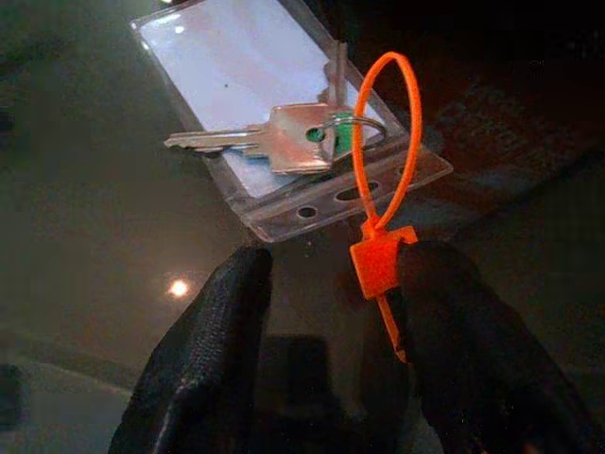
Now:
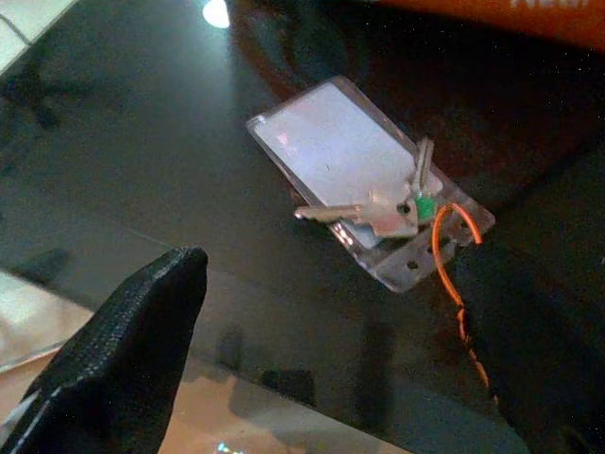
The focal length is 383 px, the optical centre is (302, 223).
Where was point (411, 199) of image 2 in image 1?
moved
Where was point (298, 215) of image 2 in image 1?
moved
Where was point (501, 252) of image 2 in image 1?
on the gripper
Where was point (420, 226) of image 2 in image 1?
moved
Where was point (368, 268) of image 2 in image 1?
moved
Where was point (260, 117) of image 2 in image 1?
moved
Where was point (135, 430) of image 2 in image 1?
on the gripper
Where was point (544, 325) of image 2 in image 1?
on the gripper
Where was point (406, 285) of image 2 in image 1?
moved
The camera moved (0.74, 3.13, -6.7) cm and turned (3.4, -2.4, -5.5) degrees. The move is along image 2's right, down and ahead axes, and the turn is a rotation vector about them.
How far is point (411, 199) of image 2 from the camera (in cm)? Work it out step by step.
In image 1: it moved, so can't triangulate
Estimated depth ≈ 17.1 cm
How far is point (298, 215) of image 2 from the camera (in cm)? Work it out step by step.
In image 1: it moved, so can't triangulate
Estimated depth ≈ 17.1 cm
